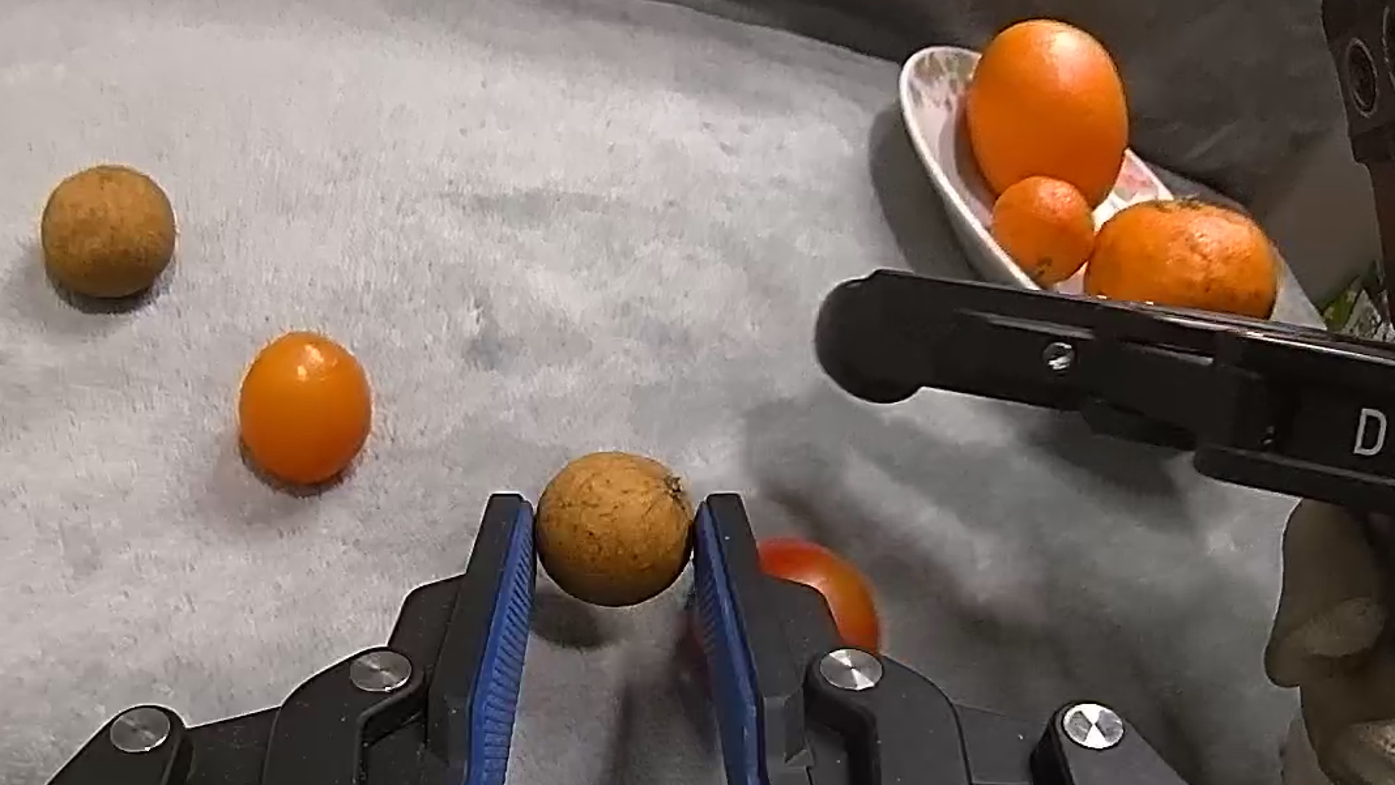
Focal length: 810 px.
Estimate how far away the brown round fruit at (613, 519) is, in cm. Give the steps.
True size ≈ 2.4 cm
Edges: (601, 605), (623, 451)
Size in the image = √((623 − 601)² + (605 − 451)²) = 156 px
Depth = focal length × true size ÷ size in the image = 810 × 2.4 ÷ 156 = 12.5 cm
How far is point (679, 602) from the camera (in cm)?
14.2
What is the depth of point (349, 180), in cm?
18.4
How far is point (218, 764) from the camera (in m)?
0.065
